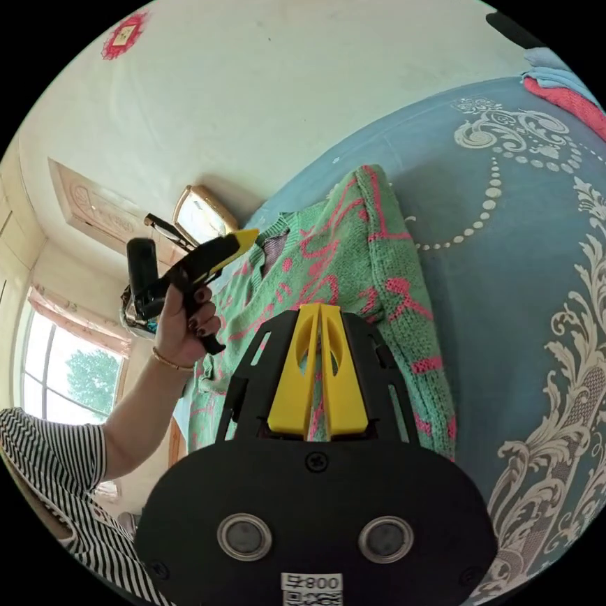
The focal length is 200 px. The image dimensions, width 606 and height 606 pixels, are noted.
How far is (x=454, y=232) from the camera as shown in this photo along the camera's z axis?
0.19m

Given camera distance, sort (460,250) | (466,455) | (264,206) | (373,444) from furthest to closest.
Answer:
(264,206) > (460,250) > (466,455) > (373,444)

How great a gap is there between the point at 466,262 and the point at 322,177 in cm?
51.4

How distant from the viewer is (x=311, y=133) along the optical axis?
1.861 ft

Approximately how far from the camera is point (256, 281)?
0.53m

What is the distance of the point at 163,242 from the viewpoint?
1.62 meters

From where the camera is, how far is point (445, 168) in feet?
0.73

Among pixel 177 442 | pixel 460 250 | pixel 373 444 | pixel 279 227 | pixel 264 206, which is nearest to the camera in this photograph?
pixel 373 444

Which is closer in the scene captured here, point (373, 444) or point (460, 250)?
point (373, 444)

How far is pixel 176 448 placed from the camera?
245.1 centimetres

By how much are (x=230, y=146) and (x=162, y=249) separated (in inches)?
64.08

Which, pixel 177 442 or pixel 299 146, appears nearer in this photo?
pixel 299 146

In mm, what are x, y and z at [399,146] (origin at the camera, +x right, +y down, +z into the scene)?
(210, -358, 326)

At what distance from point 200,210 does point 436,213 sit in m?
1.14

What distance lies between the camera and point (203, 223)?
1.05 m

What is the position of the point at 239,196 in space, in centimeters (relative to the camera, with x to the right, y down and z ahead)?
(-34.4, -56.1, 92.4)

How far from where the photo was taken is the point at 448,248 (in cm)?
18.8

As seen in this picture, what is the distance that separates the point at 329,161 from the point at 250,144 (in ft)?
1.23

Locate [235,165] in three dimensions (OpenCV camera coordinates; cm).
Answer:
(-32.0, -63.3, 75.0)

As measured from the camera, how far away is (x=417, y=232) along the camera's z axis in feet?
0.76

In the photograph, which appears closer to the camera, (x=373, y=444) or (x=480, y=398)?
(x=373, y=444)

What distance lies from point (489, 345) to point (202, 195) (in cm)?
118.5

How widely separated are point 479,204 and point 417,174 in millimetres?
140
